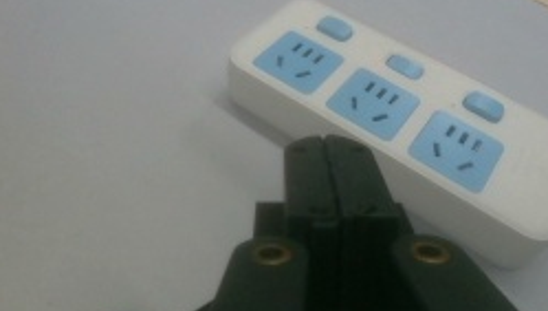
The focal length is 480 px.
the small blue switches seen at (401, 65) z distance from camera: 237 mm
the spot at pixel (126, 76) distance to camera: 258 mm
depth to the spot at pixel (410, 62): 238 mm
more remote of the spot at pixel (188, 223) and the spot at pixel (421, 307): the spot at pixel (188, 223)
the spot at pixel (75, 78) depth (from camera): 255 mm
